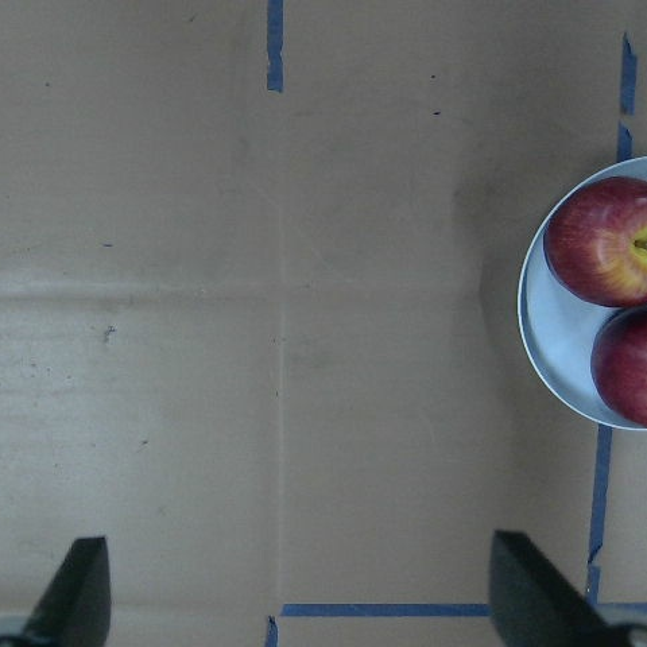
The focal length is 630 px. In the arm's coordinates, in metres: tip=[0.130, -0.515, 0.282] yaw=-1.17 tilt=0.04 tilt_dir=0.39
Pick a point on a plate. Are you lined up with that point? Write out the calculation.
Plate: pixel (537, 337)
Spot straight below the gripper: (270, 383)
Error right in the image ≈ 0.182 m
Error up in the image ≈ 0.029 m
Image right, in the arm's axes = (cos(yaw), sin(yaw)) = (cos(-1.17), sin(-1.17)) = (0.390, -0.921)
Image up, in the arm's axes = (-sin(yaw), cos(yaw)) = (0.921, 0.390)
Move = error right · image right + error up · image up = 0.182 · (0.390, -0.921) + 0.029 · (0.921, 0.390) = (0.098, -0.156) m
Goal = tip + move = (0.130, -0.515) + (0.098, -0.156) = (0.228, -0.671) m
Length of the move = √(0.098² + (-0.156)²) = 0.184 m
Lined up (within 0.02 m)? 0.184 ≥ 0.02, so no
